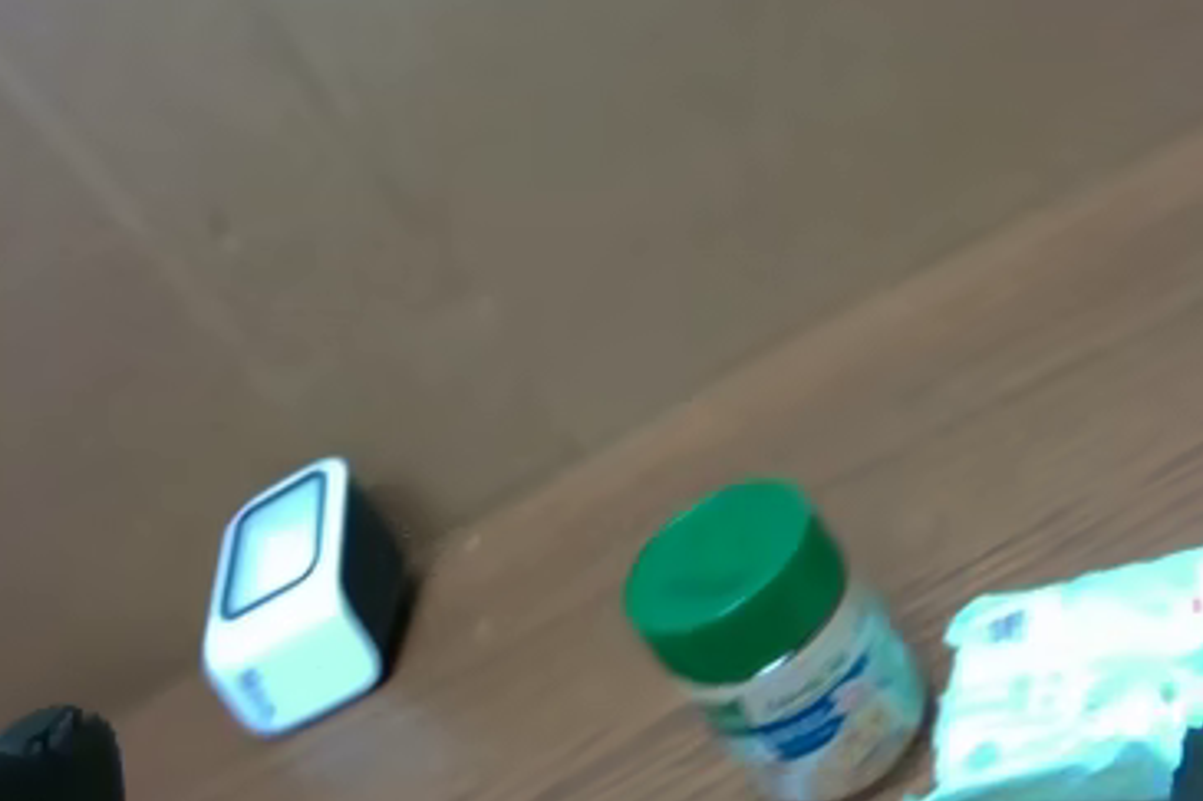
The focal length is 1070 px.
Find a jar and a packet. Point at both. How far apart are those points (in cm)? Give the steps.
Jar: pixel (779, 644), depth ≈ 30.2 cm
Packet: pixel (1158, 644), depth ≈ 28.4 cm
Gap across the image ≈ 10.0 cm
Depth gap = 30.2 - 28.4 = 1.8 cm
Straight-line distance = √(gap across the image² + depth gap²) = √(10.0² + 1.8²) = 10.2 cm
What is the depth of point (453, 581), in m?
0.623
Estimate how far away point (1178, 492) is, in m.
0.360
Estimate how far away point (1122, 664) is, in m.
0.286
